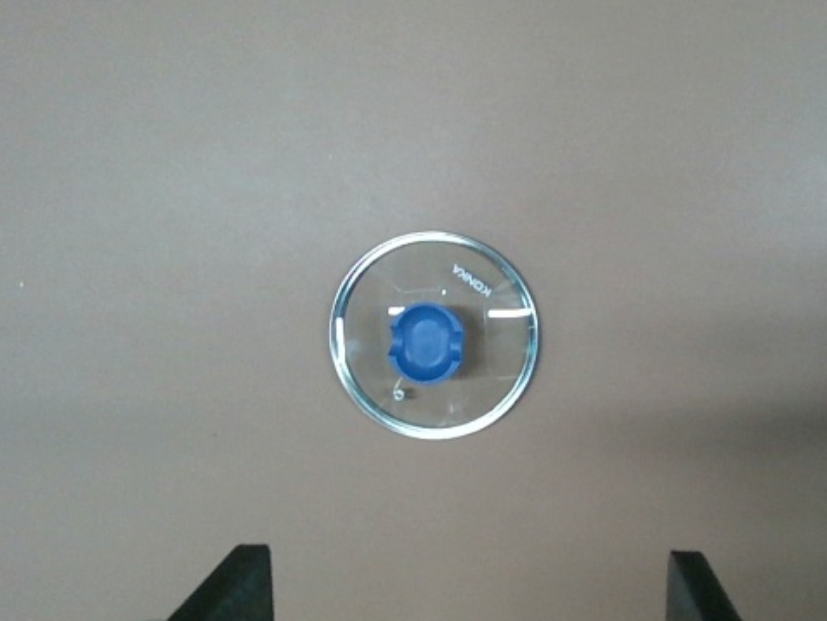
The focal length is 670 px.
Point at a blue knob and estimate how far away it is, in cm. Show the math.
Location: (425, 352)
Edges: (423, 384), (430, 302)
Size in the image = √((430 − 423)² + (384 − 302)²) = 82 px
Physical size ≈ 6.2 cm
Distance = focal length × physical size / size in the image = 670 × 6.2 / 82 = 50.7 cm
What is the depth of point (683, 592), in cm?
13.7
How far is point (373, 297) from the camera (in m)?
0.557
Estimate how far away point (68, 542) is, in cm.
59.1
